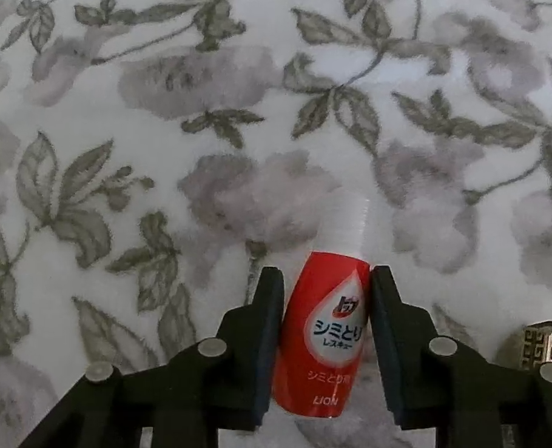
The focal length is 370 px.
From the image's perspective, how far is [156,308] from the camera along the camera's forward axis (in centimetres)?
14.6

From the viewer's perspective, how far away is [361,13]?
18.3 centimetres

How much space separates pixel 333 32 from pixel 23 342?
0.222 m

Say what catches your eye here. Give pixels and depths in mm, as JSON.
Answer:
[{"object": "red bottle", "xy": [321, 348], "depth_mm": 101}]

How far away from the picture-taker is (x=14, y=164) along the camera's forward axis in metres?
0.158

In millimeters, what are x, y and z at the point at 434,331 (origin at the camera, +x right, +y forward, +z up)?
(39, 86, -28)

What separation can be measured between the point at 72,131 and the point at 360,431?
0.616ft

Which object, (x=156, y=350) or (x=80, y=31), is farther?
(x=80, y=31)

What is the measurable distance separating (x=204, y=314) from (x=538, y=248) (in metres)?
0.160

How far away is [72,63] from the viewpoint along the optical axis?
17.4 centimetres

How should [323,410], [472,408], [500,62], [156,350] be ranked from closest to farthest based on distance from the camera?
[472,408], [323,410], [156,350], [500,62]

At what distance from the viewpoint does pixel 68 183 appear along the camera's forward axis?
0.156 metres

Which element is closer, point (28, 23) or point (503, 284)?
point (503, 284)

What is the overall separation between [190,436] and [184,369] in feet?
0.065

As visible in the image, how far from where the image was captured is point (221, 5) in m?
0.183

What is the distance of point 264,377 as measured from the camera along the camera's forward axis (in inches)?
3.26

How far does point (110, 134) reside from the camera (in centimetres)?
16.1

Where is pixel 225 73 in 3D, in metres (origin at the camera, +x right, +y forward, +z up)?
(-0.025, 0.163, 0.069)
